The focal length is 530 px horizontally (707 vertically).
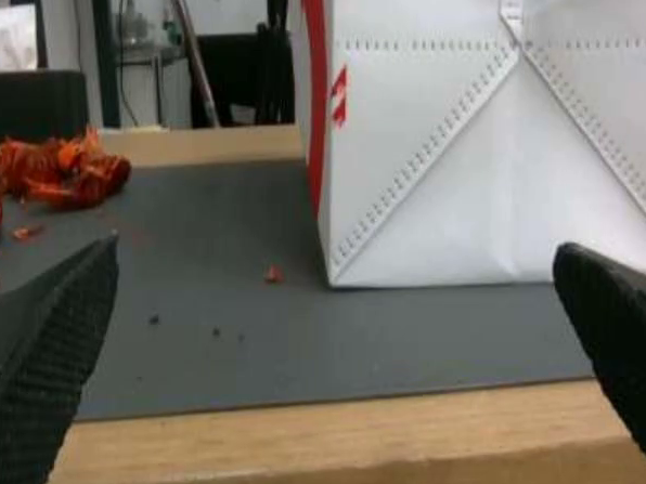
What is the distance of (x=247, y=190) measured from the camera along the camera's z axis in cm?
48.2

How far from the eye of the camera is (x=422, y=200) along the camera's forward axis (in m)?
0.280

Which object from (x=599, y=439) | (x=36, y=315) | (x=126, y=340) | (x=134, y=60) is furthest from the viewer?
(x=134, y=60)

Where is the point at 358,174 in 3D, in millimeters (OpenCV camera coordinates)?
(17, -26, 273)

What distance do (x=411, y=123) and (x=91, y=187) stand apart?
0.311 metres

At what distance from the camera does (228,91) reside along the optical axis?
2769 mm

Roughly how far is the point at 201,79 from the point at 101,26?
1.295 m

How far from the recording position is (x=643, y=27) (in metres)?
0.265

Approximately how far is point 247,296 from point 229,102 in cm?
260.6

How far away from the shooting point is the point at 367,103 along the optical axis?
266mm

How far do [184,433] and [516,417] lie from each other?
12.3 cm

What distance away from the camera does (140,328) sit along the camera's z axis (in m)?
0.260

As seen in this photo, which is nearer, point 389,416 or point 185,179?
point 389,416

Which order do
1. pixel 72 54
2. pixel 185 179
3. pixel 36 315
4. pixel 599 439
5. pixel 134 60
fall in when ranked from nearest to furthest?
pixel 36 315 → pixel 599 439 → pixel 185 179 → pixel 72 54 → pixel 134 60

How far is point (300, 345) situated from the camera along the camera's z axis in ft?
0.791

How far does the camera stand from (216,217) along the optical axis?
411mm

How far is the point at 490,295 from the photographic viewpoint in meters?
0.281

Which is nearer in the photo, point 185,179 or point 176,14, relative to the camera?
point 185,179

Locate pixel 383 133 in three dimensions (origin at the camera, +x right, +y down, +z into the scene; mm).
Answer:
(30, -42, 270)

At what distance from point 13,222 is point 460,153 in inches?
13.87

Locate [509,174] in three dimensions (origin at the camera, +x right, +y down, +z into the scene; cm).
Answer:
(9.7, -2.6, 28.0)

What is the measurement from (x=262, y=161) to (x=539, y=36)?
363mm

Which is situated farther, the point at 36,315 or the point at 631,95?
the point at 631,95
